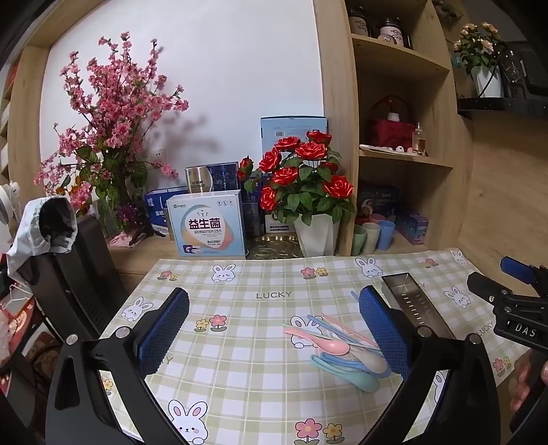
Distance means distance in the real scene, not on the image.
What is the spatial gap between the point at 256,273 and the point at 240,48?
963 millimetres

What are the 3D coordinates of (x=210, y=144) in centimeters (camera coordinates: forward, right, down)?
(89.1, -28.5, -38.2)

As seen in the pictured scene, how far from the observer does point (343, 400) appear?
0.833ft

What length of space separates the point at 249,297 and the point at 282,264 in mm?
179

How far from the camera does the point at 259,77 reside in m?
0.755

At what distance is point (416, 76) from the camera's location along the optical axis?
54.7 centimetres

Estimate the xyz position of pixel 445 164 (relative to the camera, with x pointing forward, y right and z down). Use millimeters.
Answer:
(526, 605, -221)

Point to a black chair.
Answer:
[69, 274]

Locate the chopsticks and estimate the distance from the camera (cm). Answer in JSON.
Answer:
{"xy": [327, 326], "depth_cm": 41.5}

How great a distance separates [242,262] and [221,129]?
0.597m

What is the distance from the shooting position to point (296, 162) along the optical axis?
52.0cm

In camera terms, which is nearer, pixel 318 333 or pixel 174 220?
pixel 318 333

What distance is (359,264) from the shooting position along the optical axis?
24.80 inches

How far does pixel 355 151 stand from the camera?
0.536m

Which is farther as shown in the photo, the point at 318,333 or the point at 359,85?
the point at 359,85

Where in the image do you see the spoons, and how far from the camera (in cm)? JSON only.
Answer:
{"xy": [346, 363], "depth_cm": 32.4}

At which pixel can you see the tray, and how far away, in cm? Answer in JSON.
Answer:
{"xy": [416, 306], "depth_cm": 42.8}

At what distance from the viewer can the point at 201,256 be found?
781 millimetres

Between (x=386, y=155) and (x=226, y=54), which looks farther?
(x=226, y=54)

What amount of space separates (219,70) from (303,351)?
42.48 inches

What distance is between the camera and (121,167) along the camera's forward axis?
0.782 m
